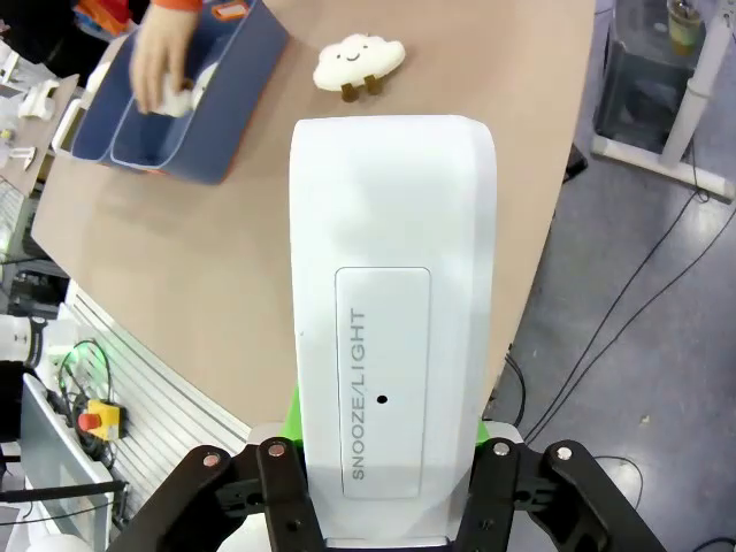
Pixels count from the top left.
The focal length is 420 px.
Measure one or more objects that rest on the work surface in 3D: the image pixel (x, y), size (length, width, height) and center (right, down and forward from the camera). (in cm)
1. white cloud plush toy: [359, 60]; [8.8, 8.3, 4.3]; [-0.9, -23.7, 43.7] cm

